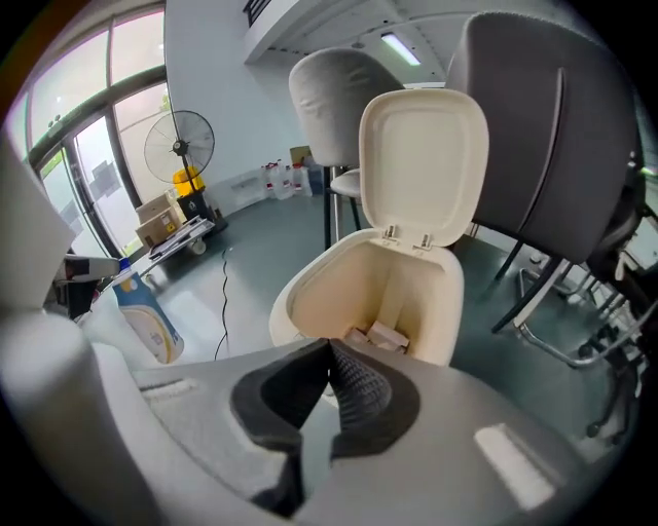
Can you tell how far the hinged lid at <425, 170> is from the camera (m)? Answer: 0.192 meters
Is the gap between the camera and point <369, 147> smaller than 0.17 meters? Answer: no
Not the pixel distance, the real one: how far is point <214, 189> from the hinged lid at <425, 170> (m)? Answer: 2.669 meters
